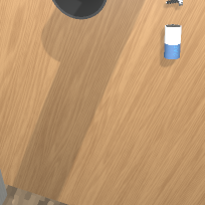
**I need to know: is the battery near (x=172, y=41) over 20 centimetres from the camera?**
yes

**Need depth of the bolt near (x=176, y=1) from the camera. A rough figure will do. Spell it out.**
forty-five centimetres

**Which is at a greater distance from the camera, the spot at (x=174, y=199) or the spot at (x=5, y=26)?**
the spot at (x=174, y=199)

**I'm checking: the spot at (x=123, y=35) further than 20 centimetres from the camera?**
yes

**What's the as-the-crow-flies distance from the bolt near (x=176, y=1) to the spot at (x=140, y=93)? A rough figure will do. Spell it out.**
seventeen centimetres

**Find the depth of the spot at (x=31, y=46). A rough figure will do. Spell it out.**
fifty-two centimetres

